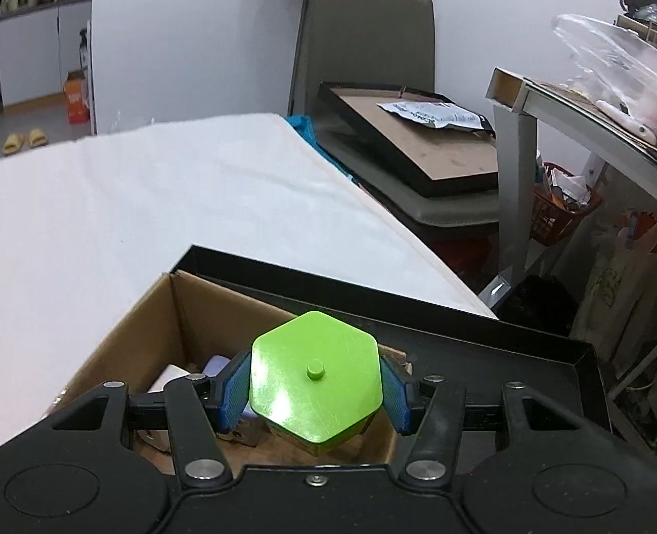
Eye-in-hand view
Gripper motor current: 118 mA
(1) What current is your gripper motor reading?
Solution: 118 mA
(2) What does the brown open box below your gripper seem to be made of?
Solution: Cardboard
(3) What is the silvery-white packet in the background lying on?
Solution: A black-edged brown board or tray
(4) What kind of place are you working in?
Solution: You are in an indoor room with a white-covered table, a grey chair and a cluttered desk.
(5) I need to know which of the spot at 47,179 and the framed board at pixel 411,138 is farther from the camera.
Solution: framed board at pixel 411,138
